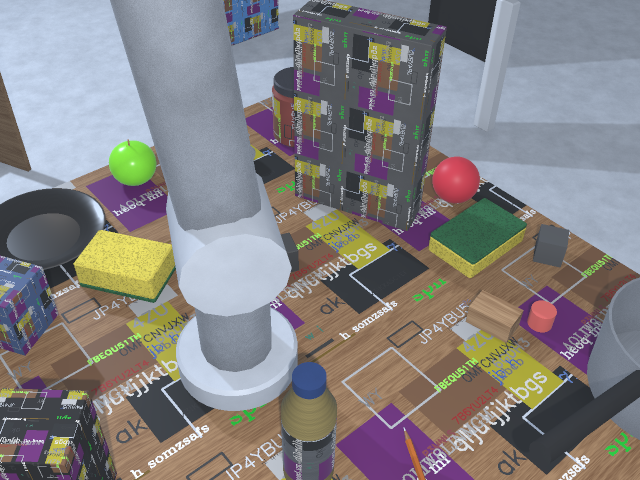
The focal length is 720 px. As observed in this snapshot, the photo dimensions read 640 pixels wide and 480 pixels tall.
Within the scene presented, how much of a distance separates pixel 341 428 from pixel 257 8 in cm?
219.7

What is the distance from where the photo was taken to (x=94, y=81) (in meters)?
2.476

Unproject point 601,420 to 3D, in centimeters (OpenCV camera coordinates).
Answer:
(25.3, 16.2, 64.3)

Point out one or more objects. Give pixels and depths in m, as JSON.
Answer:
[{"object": "plate", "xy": [49, 226], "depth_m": 0.977}]

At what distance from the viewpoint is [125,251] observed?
890 millimetres

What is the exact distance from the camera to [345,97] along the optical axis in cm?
89.2

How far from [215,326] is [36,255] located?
1.147 ft

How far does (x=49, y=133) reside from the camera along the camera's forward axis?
7.350 ft

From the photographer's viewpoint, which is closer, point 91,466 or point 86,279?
point 91,466

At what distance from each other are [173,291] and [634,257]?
1.394 metres

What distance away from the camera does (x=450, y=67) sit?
258.5 centimetres

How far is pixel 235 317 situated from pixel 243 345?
0.045 meters

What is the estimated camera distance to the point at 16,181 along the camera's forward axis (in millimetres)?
2060

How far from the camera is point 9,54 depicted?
2.607 m

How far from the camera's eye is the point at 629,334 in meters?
0.851

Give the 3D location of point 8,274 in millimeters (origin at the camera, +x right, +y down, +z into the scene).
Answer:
(-348, 39, 800)

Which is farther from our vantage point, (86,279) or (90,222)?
(90,222)

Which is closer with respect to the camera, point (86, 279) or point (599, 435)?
point (599, 435)
